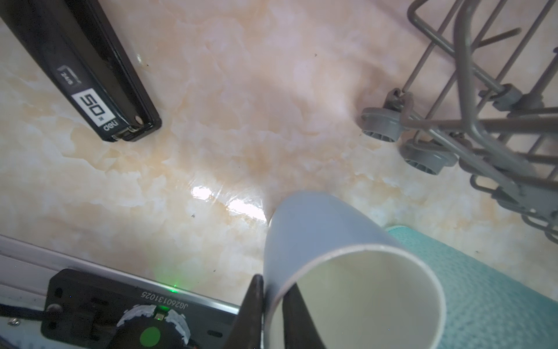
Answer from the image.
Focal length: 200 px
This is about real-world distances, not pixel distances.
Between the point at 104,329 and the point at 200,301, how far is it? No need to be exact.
4 inches.
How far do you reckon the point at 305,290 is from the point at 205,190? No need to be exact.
5 inches.
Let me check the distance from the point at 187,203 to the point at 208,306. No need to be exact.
4 inches.
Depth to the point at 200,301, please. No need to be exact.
8 inches.
